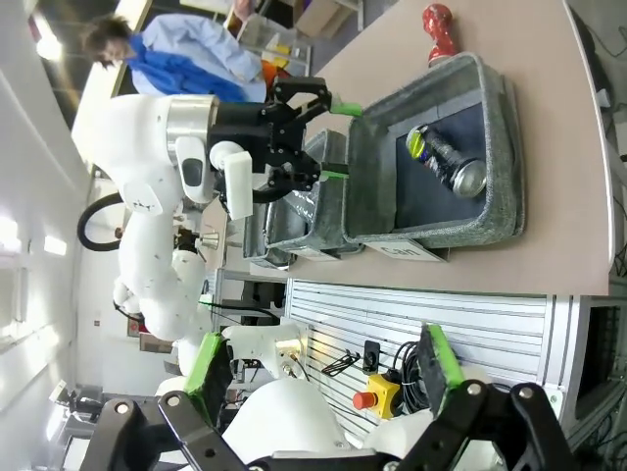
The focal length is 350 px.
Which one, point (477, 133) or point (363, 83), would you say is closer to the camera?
point (477, 133)

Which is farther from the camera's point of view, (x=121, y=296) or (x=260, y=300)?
(x=260, y=300)

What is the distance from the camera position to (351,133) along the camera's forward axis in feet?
1.91

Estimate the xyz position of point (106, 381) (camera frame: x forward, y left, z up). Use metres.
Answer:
(5.061, 3.585, -2.389)

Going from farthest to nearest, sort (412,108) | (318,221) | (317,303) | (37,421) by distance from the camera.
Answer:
1. (37,421)
2. (317,303)
3. (318,221)
4. (412,108)

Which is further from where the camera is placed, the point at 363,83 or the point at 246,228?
the point at 246,228

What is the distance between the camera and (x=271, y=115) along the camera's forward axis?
0.37 metres

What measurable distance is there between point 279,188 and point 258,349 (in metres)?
0.77

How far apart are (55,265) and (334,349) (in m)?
4.43

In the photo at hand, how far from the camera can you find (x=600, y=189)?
279mm

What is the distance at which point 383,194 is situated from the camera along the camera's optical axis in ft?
1.97

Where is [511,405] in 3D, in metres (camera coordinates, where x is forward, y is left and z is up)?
(0.088, -0.060, -0.049)

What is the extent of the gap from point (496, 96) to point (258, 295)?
275.0cm

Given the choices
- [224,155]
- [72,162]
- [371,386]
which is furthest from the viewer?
[72,162]

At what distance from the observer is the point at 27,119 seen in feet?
7.46

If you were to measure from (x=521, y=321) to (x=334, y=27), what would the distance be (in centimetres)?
291.0

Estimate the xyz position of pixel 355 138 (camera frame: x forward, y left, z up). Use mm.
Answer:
(587, -70, 177)

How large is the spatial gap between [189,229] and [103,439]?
18.532 feet

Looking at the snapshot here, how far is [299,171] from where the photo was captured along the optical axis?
43.3 centimetres

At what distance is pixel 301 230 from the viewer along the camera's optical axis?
879 millimetres

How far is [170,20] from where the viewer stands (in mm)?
1201

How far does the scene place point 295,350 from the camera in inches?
43.54

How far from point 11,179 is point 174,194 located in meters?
3.03
